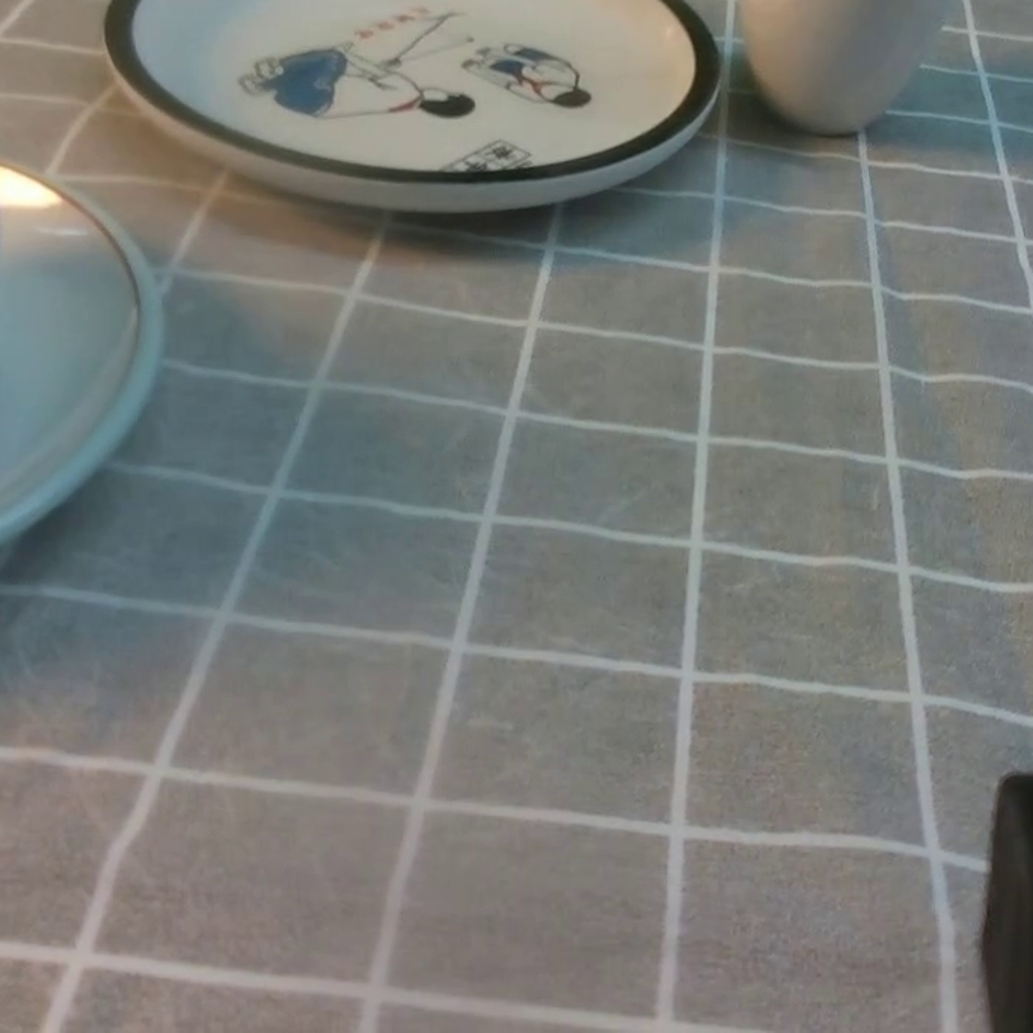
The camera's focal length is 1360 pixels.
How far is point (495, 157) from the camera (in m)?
0.422
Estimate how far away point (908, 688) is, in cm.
29.4
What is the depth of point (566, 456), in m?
0.334
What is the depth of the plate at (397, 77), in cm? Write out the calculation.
Real span ≈ 18.0 cm
Edge pixels: (119, 79), (720, 79)
Span in pixels = 720 - 119 = 601 px
Depth = focal length × real span / span in pixels = 1360 × 18.0 / 601 = 40.7 cm
